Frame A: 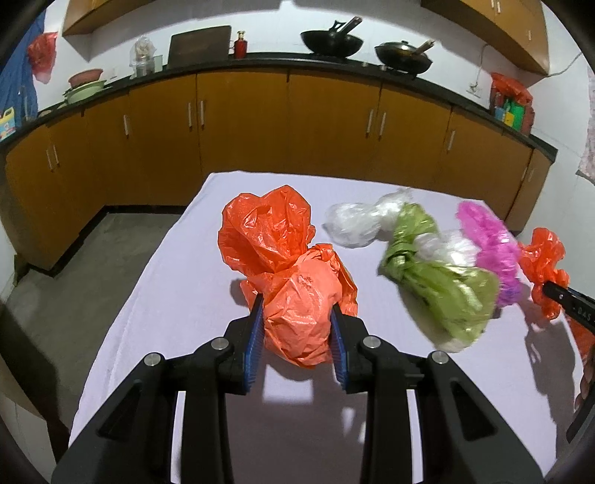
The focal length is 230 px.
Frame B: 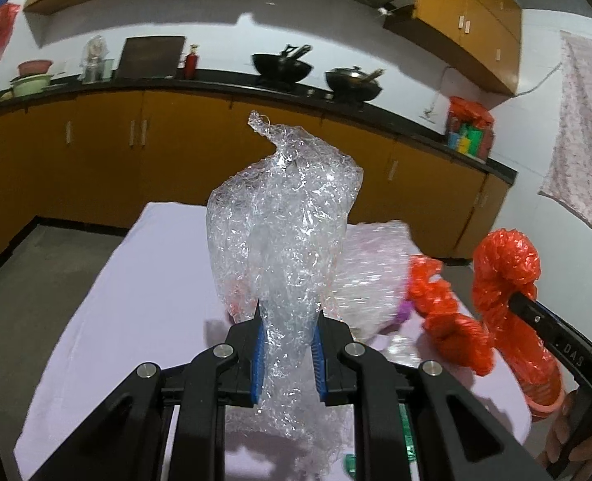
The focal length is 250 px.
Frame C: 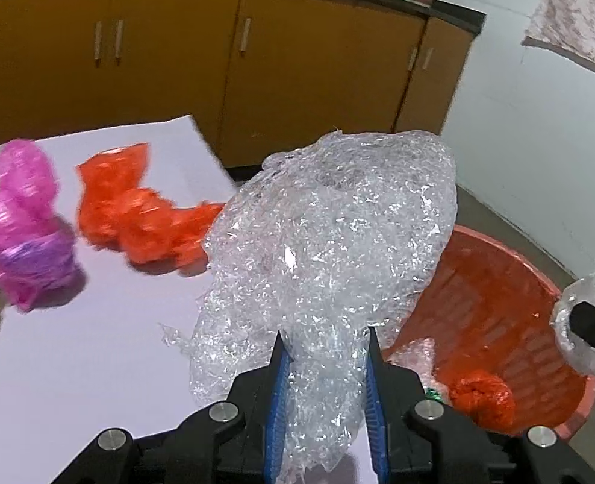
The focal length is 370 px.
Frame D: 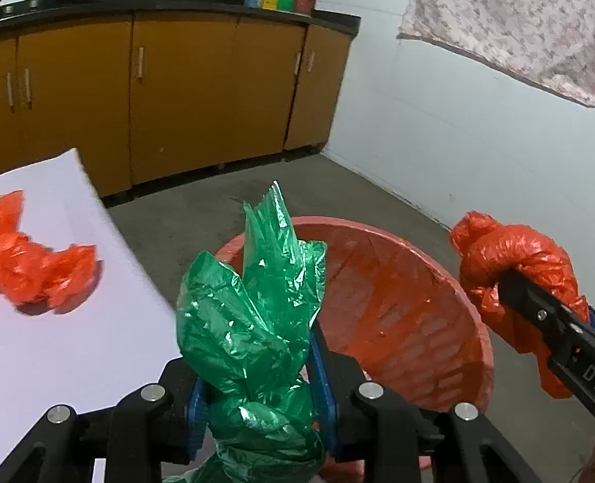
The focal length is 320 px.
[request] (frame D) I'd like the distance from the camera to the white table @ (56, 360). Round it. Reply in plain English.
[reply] In camera coordinates, the white table @ (56, 360) has a depth of 6 inches.
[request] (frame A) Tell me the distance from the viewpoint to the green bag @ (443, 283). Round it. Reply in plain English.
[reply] The green bag @ (443, 283) is at a depth of 6 inches.
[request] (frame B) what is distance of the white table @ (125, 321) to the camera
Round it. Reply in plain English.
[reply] Along the camera's viewing axis, the white table @ (125, 321) is 9 inches out.
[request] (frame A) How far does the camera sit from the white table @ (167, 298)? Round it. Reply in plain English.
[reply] The scene depth at the white table @ (167, 298) is 7 inches.
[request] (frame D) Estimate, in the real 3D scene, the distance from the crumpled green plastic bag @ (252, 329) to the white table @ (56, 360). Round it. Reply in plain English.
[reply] In the real scene, the crumpled green plastic bag @ (252, 329) and the white table @ (56, 360) are separated by 7 inches, point to point.
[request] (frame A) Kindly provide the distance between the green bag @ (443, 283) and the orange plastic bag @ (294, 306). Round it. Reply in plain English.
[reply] A string stretched from the green bag @ (443, 283) to the orange plastic bag @ (294, 306) would measure 5 inches.
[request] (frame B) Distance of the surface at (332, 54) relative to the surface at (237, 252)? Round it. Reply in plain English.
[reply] The vector from the surface at (237, 252) to the surface at (332, 54) has a length of 65 inches.
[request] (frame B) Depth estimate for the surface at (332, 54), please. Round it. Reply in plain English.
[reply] The surface at (332, 54) is at a depth of 50 inches.
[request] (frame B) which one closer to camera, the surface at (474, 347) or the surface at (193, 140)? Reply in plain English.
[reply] In the depth comparison of the surface at (474, 347) and the surface at (193, 140), the closer one is the surface at (474, 347).
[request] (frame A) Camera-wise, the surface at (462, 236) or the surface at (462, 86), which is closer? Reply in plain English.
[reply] Of the surface at (462, 236) and the surface at (462, 86), nearest the camera position is the surface at (462, 236).
